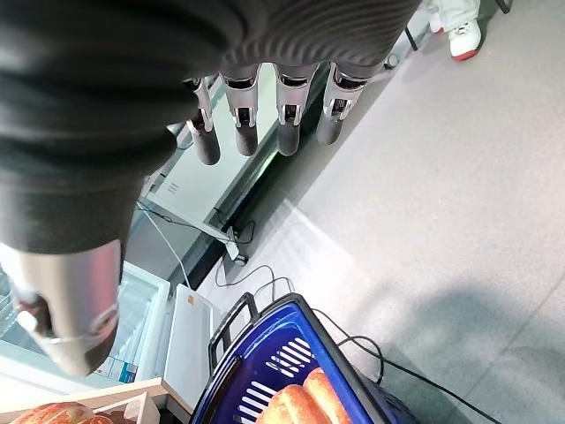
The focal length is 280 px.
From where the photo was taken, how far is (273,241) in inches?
63.27

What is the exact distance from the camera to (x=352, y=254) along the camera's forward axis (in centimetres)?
108.2

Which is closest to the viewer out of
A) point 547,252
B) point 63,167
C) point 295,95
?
point 63,167

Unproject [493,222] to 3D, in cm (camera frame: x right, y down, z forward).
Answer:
(58.4, -0.4, 73.7)

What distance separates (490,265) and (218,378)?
0.675 m

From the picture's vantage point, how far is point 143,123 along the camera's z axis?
0.060 meters

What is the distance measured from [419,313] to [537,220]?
1.136 feet

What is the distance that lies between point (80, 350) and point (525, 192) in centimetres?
95.7

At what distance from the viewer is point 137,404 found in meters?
0.457

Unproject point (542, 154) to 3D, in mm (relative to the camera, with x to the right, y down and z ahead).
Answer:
(715, -182, 736)

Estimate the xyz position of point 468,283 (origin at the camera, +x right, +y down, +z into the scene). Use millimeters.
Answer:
(490, 149, 697)

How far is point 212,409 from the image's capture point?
1.667ft

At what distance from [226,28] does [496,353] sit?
75.7 cm

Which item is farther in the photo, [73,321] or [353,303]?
[353,303]

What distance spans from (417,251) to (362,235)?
253mm

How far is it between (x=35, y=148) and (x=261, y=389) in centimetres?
58.2

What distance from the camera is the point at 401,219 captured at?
3.267 feet

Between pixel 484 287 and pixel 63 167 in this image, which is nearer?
pixel 63 167

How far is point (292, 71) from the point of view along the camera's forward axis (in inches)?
5.15

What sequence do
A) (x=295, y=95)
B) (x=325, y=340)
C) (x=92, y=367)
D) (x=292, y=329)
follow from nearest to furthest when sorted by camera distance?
1. (x=92, y=367)
2. (x=295, y=95)
3. (x=325, y=340)
4. (x=292, y=329)

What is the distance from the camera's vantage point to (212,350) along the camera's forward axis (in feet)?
1.944

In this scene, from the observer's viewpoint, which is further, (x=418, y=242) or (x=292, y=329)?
(x=418, y=242)

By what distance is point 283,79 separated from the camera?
0.142m
